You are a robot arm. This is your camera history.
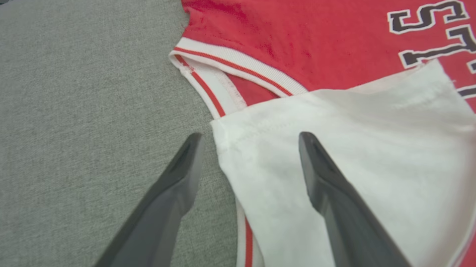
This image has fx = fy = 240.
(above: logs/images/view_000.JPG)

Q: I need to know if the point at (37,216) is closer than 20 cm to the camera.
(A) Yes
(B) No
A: (A)
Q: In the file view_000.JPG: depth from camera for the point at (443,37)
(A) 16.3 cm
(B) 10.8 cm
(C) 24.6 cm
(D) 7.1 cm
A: (A)
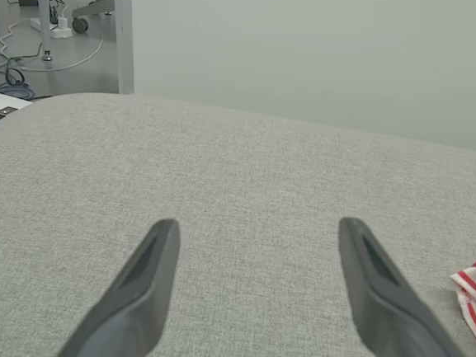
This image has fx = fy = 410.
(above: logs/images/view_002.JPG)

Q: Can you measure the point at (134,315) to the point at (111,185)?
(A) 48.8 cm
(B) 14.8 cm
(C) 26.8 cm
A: (C)
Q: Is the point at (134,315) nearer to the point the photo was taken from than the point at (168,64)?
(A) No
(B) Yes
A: (B)
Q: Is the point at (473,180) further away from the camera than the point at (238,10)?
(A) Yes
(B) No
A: (B)
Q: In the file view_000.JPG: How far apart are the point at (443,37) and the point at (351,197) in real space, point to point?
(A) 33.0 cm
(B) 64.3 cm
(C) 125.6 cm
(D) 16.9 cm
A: (D)
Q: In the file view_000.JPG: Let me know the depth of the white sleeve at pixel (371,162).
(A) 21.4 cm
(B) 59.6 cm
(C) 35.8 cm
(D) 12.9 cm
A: (D)
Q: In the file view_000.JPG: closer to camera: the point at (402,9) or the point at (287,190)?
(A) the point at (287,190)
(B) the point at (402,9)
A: (A)
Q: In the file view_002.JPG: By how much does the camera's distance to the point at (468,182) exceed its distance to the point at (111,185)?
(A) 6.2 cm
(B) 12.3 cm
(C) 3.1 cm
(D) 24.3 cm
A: (A)
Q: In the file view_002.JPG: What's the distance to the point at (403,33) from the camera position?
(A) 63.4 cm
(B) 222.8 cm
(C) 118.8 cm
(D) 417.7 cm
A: (A)
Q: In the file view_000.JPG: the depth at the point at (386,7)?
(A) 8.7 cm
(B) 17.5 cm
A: (B)
